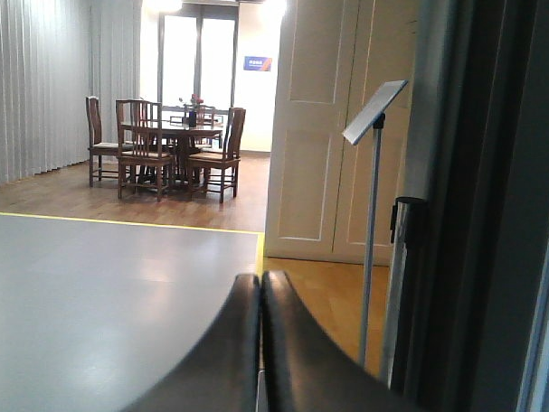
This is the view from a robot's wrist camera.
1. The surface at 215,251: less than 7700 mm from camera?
Yes.
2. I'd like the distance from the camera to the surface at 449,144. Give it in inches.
43.6
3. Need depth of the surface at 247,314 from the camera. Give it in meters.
0.093
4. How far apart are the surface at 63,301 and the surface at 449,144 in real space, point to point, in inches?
80.5
